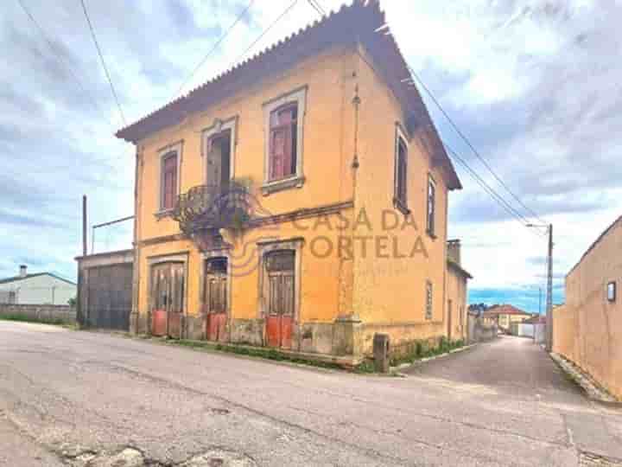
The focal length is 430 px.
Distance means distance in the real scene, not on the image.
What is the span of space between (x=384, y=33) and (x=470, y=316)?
23585mm

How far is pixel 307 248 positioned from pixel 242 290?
8.19 ft

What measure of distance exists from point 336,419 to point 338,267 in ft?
16.3

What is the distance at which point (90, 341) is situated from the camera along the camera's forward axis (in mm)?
12508

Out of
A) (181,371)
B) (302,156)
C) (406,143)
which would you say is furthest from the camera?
(406,143)

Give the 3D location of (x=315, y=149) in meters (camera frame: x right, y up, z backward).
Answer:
(0.11, 2.01, -10.34)

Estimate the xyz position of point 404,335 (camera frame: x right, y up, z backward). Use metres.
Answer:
(2.71, -2.94, -12.52)

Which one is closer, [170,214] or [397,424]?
[397,424]

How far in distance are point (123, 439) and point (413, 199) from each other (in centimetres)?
1188

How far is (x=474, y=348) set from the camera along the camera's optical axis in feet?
73.2

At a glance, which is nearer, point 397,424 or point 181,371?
point 397,424

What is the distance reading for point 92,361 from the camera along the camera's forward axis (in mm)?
8250

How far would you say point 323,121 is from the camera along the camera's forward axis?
33.7 feet

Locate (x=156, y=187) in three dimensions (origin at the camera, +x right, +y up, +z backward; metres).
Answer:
(-5.46, 1.64, -15.32)

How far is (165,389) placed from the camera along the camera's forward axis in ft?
19.3

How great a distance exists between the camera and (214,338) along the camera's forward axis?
1229cm

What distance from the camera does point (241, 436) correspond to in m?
4.07

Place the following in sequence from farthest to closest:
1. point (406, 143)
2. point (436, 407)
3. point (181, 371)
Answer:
point (406, 143) → point (181, 371) → point (436, 407)

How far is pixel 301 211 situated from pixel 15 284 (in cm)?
4841

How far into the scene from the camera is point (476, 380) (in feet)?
30.5

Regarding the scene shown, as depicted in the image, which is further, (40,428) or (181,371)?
(181,371)

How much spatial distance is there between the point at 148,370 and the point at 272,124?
272 inches

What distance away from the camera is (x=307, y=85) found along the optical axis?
1061 cm
